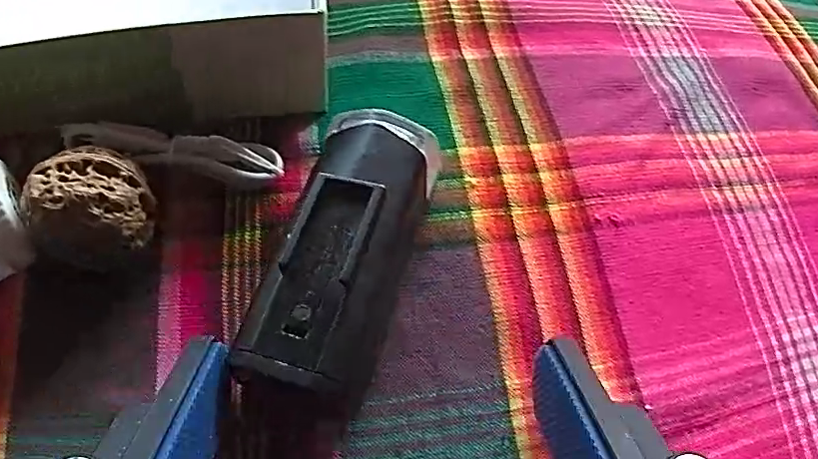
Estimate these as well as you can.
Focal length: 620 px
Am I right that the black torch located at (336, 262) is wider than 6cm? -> No.
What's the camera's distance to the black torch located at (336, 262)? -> 12cm.
